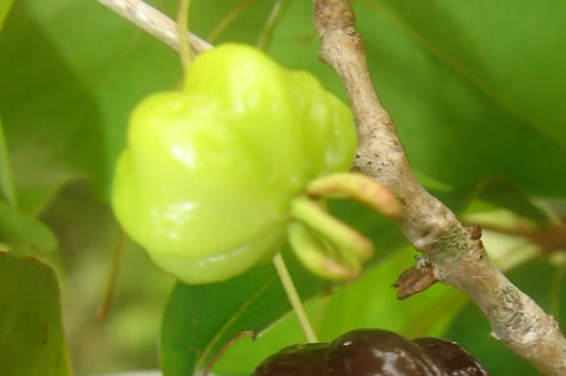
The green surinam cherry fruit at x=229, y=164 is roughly 18 mm across.
